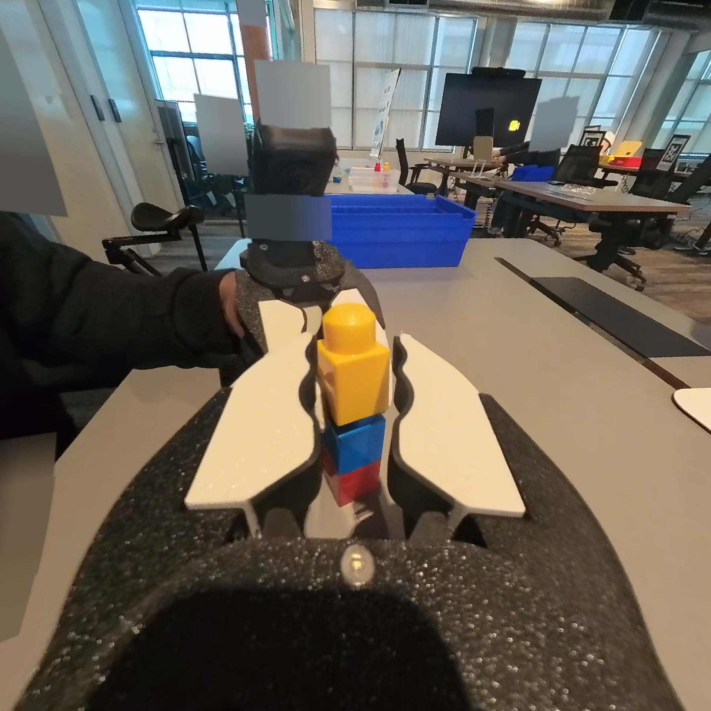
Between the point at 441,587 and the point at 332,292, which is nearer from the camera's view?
the point at 441,587

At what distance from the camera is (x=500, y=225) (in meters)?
3.470

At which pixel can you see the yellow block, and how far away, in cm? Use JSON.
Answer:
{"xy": [354, 381], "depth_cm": 14.2}

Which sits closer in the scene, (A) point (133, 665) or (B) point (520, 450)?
(A) point (133, 665)

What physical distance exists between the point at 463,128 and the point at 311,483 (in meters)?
6.264

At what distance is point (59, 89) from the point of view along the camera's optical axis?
204.0cm

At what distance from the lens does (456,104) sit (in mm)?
4653

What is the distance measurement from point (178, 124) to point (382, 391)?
1.850 metres

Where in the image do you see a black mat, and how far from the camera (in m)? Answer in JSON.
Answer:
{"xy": [615, 319], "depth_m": 0.443}

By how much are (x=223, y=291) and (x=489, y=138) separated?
3.813 metres

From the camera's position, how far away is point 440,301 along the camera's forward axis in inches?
18.87

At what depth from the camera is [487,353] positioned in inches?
14.37

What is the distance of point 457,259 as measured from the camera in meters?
0.596

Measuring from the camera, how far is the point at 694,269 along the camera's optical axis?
300.8 centimetres

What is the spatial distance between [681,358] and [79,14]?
3.831m

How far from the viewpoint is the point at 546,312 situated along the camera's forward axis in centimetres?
45.5

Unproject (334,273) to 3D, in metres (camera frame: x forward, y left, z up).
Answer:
(0.221, 0.015, 0.061)

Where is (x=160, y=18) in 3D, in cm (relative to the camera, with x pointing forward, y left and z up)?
(455.8, 297.4, 514.6)

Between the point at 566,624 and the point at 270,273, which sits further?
the point at 270,273
